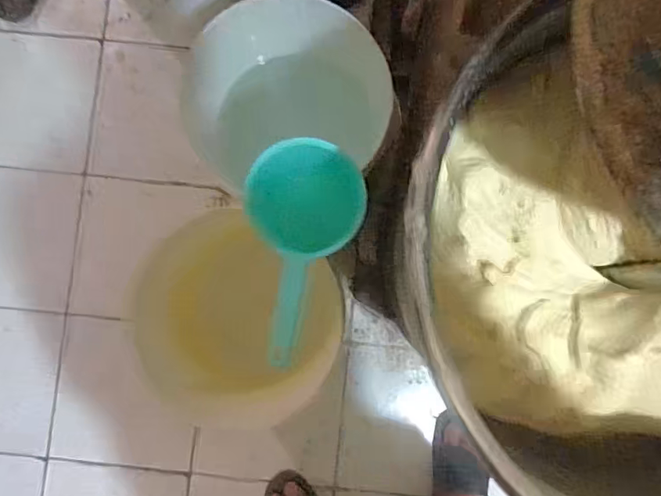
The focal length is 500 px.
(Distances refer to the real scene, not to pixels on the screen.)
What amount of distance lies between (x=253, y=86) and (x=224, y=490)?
2.720ft

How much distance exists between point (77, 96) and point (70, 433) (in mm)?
743

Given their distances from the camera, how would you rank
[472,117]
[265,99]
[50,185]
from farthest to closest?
[50,185] > [265,99] > [472,117]

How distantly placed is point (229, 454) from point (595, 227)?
85.2 centimetres

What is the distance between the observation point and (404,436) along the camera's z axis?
3.477ft

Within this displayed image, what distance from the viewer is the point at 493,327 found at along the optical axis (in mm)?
556

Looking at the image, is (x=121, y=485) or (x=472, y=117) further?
(x=121, y=485)

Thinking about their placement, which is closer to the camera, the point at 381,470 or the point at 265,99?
the point at 265,99

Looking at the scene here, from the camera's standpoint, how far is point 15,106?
109.3cm

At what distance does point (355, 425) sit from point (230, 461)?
0.890 feet

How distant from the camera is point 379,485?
1.057 meters

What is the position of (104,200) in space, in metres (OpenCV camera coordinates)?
(-0.468, -0.099, 1.043)

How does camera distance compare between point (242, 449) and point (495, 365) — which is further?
point (242, 449)

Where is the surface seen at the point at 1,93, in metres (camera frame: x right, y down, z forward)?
(-0.706, -0.332, 1.077)

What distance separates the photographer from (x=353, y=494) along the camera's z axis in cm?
105.1

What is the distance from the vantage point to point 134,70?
1.042 m

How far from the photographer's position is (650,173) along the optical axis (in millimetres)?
280

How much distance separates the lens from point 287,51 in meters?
0.734

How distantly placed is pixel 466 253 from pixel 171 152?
739 millimetres

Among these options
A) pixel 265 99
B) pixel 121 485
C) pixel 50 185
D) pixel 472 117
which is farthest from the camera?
pixel 121 485

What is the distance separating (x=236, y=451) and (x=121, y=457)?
29.6cm

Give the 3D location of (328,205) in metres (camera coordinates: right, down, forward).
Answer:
(-0.001, -0.051, 0.592)

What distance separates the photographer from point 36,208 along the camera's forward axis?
1.033 metres
